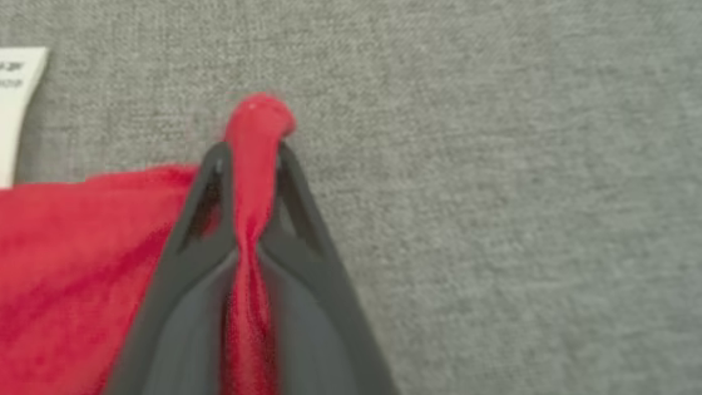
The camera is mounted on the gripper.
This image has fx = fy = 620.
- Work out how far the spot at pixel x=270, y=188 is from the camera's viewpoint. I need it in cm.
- 8.7 cm
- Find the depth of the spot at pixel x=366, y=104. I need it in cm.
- 10.6 cm
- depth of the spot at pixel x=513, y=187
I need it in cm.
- 10.4 cm
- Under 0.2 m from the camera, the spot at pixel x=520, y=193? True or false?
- true
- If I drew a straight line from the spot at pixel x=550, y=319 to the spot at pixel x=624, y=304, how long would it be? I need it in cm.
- 1.1 cm
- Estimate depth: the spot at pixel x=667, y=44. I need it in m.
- 0.120 m
